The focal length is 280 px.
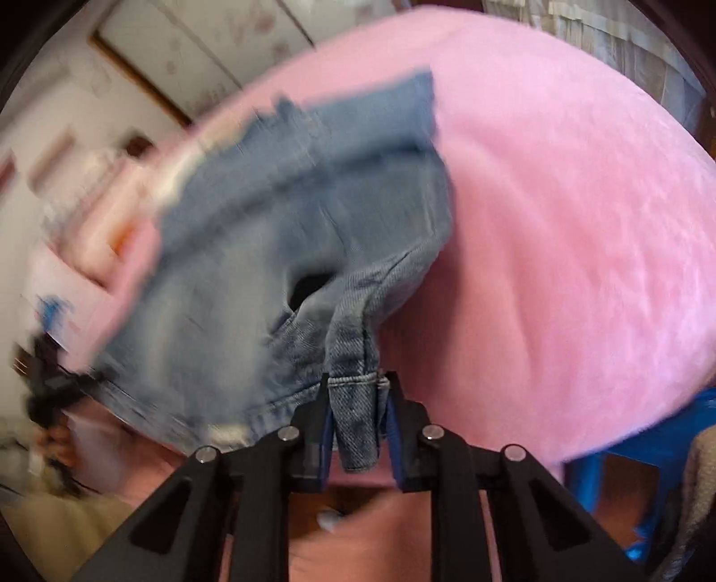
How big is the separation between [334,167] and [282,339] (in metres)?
0.18

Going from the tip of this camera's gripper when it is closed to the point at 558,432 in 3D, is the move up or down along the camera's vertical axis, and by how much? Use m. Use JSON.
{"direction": "down", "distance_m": 0.033}

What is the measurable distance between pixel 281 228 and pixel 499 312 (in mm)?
211

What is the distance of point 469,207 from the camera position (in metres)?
0.18

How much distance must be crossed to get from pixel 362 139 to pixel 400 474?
0.989 feet

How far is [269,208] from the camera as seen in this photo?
29.1 centimetres

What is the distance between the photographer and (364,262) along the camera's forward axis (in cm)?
19.1

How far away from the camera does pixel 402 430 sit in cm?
8.1

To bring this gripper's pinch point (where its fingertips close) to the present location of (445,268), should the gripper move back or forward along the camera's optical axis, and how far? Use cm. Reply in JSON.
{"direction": "forward", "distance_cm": 4.8}

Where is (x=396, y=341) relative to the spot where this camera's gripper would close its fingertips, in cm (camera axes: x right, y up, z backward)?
(2.3, 1.6, -4.3)

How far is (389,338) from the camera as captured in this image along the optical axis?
6.88 inches

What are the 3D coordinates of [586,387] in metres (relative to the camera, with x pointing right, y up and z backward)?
(0.130, -0.045, -0.113)

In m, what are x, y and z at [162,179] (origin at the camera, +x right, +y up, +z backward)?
(-0.550, 0.363, -0.560)

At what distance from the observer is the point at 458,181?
0.20 m

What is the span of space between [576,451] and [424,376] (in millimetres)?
109

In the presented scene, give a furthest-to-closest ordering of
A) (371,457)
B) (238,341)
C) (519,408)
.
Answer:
1. (238,341)
2. (519,408)
3. (371,457)

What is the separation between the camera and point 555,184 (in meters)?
0.16

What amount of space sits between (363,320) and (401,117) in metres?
0.26

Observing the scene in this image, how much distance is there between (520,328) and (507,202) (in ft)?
0.32

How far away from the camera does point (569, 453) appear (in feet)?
0.35

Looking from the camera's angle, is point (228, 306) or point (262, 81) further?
point (262, 81)

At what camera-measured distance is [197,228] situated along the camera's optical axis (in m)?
0.37

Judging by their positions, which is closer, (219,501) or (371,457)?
(219,501)

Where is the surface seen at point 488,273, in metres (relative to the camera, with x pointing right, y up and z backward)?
(0.084, 0.023, -0.163)

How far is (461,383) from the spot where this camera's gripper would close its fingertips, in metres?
0.06

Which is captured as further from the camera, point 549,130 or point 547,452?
point 549,130

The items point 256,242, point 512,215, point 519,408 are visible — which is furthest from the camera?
point 256,242
